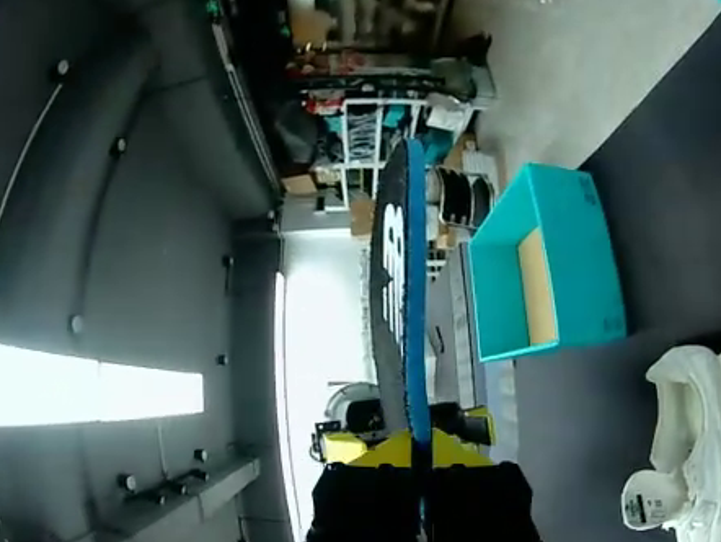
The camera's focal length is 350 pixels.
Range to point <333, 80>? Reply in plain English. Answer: Seen from the camera, point <333, 80> lies at a depth of 2847 millimeters.
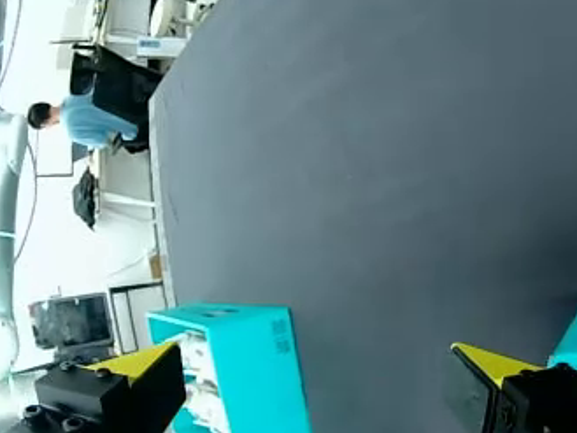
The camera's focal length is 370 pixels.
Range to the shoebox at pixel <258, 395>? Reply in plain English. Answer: Seen from the camera, the shoebox at pixel <258, 395> lies at a depth of 493 millimeters.
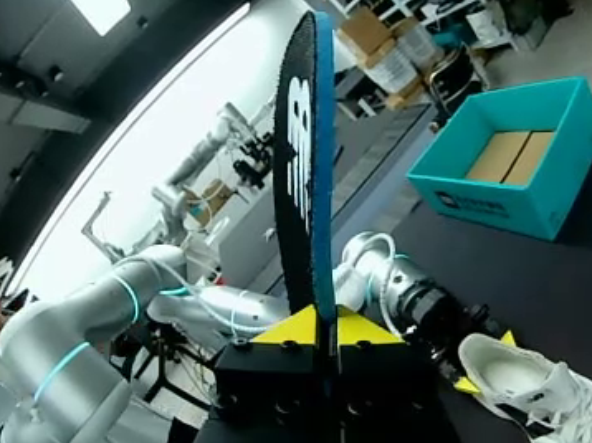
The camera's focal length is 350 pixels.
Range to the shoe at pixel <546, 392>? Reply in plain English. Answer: Seen from the camera, the shoe at pixel <546, 392> lies at a depth of 240 millimeters.
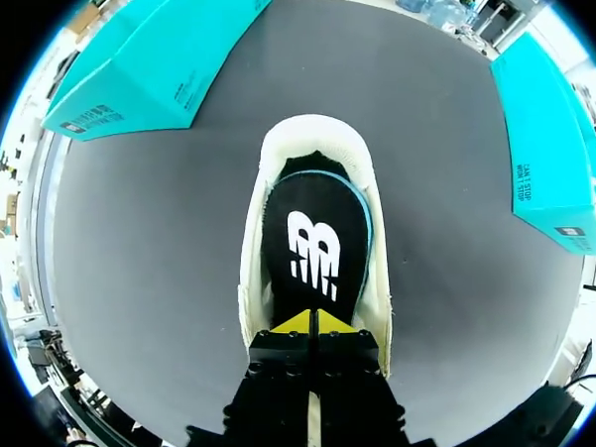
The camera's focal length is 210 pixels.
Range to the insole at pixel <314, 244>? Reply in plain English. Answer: Seen from the camera, the insole at pixel <314, 244> lies at a depth of 105 millimeters.
